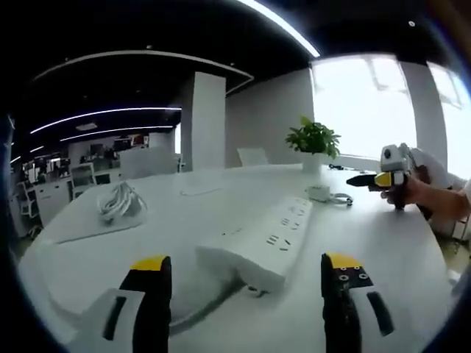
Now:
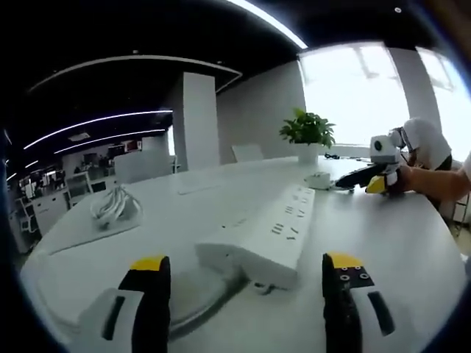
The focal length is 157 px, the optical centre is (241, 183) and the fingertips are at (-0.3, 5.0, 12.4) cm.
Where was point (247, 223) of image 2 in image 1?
[244, 232]
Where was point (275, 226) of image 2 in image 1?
[270, 237]
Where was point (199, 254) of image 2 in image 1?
[198, 256]
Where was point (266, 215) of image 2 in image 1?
[263, 226]
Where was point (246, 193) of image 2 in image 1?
[247, 200]
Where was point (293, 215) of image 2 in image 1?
[288, 227]
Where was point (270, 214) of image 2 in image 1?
[266, 225]
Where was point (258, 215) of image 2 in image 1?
[256, 225]
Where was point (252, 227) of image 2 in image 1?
[249, 236]
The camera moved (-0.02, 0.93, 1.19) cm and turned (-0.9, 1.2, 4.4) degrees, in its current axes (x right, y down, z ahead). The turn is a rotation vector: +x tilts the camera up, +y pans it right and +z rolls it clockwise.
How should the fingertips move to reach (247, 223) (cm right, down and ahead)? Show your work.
Same point in image 1: (244, 232)
Lens distortion: small
With the camera's turn undone = (244, 232) rotated by (0.9, -1.2, -4.4) degrees = (244, 229)
Disparity in y = 229 − 223 = 6 px, too small to triangulate
Depth by eye ≈ 14.4 cm
Right of the camera = (x − centre x) × depth / focal length = (247 − 241) × 14.4 / 157 = 0.6 cm
Down from the camera = (y − centre y) × depth / focal length = (223 − 183) × 14.4 / 157 = 3.7 cm
Offset = (right, down, depth) − fingertips = (0.6, 3.7, 14.4) − (-0.3, 5.0, 12.4) = (0.9, -1.3, 2.0) cm
If I closed now, would that point be between the fingertips? no
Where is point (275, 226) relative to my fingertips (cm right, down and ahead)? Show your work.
Same point in image 1: (270, 237)
Lens distortion: small
With the camera's turn undone = (270, 237) rotated by (0.9, -1.2, -4.4) degrees = (270, 232)
Disparity in y = 232 − 226 = 6 px, too small to triangulate
Depth by eye ≈ 13.8 cm
Right of the camera ≈ 3.1 cm
Down from the camera ≈ 4.0 cm
Offset = (right, down, depth) − fingertips = (3.1, 4.0, 13.8) − (-0.3, 5.0, 12.4) = (3.4, -1.0, 1.4) cm
If I closed now, would that point be between the fingertips? maybe
